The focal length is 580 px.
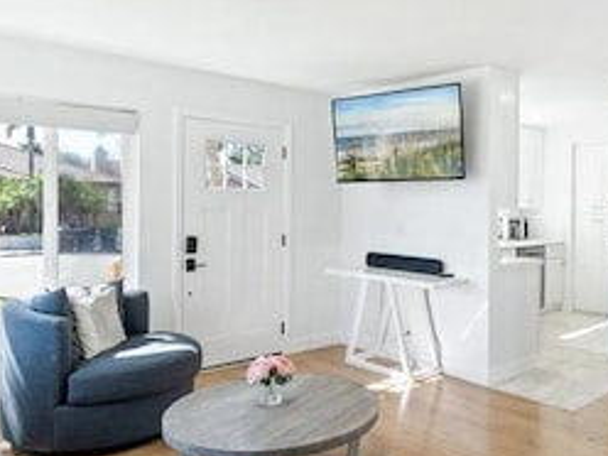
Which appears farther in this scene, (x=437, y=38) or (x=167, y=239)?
(x=167, y=239)

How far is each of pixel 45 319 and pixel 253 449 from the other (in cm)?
155

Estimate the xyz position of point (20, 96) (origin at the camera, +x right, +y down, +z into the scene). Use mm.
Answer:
(-1689, -844, 3916)

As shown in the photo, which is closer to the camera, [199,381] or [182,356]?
[182,356]

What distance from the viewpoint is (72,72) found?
4.07 metres

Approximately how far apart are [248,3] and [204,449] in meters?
2.03

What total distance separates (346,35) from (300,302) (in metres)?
2.66

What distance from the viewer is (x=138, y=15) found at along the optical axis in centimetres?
319

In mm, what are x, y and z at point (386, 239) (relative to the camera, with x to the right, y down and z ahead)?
(765, 73, 4976)

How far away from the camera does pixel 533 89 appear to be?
15.1ft

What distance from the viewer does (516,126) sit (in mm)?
4165

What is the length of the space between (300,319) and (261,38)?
8.74 feet

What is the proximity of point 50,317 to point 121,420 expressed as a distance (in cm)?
66

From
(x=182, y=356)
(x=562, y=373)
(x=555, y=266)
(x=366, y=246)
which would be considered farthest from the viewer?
(x=555, y=266)

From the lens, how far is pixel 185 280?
15.3 feet

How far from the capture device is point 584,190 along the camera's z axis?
6274 millimetres

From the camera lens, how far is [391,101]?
4.37 metres

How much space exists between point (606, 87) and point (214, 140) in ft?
10.6

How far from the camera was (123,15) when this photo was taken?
320 cm

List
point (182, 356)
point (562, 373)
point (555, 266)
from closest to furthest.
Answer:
1. point (182, 356)
2. point (562, 373)
3. point (555, 266)

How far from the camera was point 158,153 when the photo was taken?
447 centimetres

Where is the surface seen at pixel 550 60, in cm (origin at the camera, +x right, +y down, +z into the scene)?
(171, -116, 364)

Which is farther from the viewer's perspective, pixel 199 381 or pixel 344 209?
pixel 344 209
